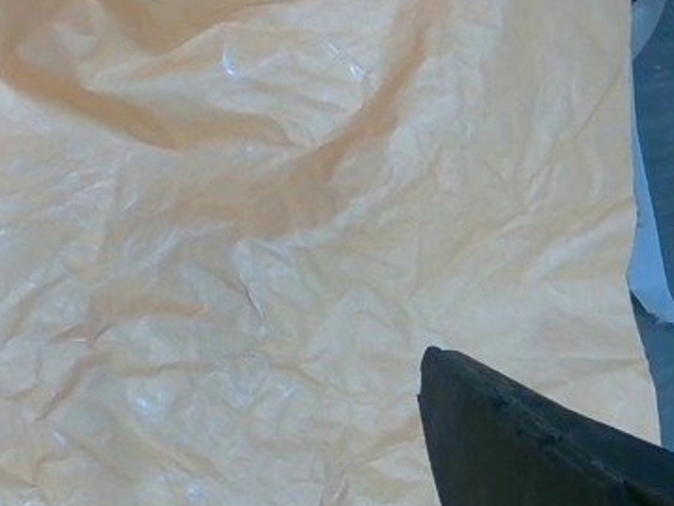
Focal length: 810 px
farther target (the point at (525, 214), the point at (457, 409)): The point at (525, 214).
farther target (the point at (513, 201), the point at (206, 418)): The point at (513, 201).
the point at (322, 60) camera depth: 39.1 cm.
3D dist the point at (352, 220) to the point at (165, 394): 11.9 cm.
